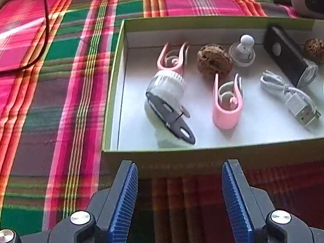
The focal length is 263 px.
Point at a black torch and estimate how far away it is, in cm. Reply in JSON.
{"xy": [289, 61], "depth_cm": 22.3}
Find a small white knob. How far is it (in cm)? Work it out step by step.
Location: (243, 52)
Edges: (239, 41), (249, 65)
Size in pixels = √((249 − 239)² + (65 − 41)²) = 26 px
Actual size ≈ 2.4 cm
Distance = focal length × actual size / size in pixels = 263 × 2.4 / 26 = 24.3 cm
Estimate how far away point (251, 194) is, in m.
0.091
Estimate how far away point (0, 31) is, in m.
0.305
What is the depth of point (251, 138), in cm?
18.9
